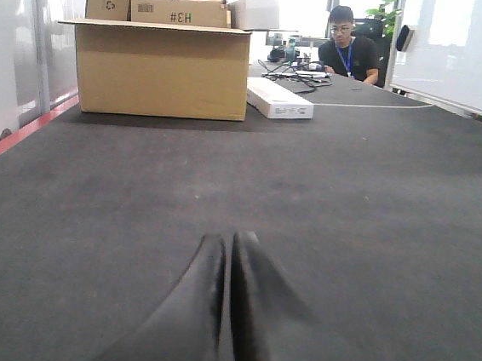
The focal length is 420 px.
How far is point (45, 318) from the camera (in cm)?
37.2
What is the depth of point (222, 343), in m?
0.356
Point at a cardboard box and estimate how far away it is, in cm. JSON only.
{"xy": [139, 68], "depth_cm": 111.7}
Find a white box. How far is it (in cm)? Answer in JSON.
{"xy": [254, 13], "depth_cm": 102.2}
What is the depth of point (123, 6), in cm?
114.7
